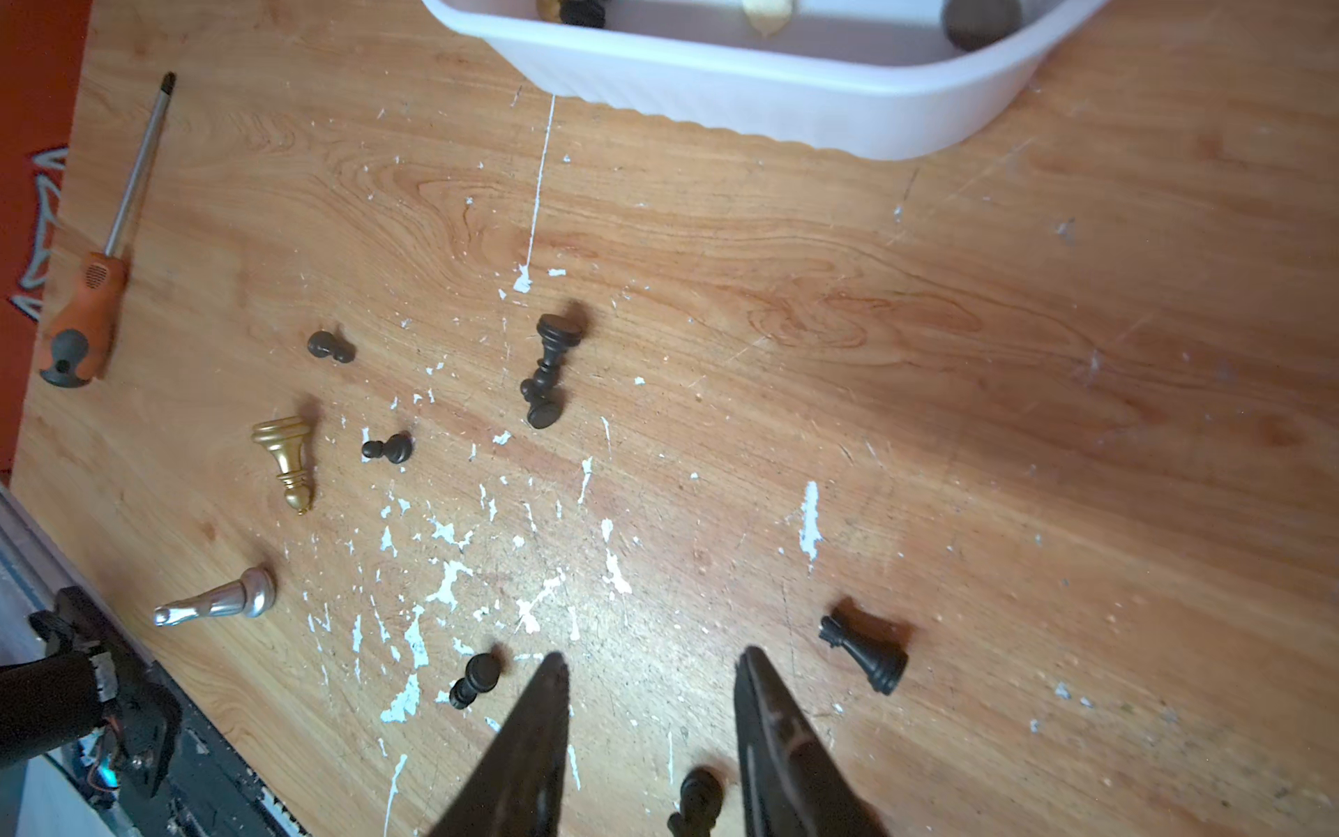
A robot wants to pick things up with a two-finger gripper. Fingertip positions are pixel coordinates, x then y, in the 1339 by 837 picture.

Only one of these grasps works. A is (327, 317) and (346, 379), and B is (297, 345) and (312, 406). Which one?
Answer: A

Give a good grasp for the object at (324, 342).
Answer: [[324, 394], [340, 296]]

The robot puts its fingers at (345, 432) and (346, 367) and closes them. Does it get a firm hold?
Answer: No

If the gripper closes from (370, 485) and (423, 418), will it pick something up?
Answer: Yes

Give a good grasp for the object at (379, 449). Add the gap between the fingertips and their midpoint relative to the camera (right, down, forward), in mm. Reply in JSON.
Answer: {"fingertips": [[379, 480], [411, 417]], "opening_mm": 42, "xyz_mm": [-148, 22, 267]}

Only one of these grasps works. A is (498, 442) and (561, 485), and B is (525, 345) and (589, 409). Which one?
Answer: B

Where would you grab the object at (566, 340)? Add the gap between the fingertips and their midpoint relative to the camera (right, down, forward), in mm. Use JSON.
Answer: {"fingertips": [[533, 437], [580, 312]], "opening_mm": 62, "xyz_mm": [-48, -15, 229]}

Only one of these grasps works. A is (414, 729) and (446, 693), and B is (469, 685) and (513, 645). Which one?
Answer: B

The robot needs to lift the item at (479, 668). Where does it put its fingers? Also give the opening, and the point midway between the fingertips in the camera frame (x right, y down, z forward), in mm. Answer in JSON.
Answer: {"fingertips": [[472, 631], [510, 702]], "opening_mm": 38, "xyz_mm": [-84, 123, 240]}

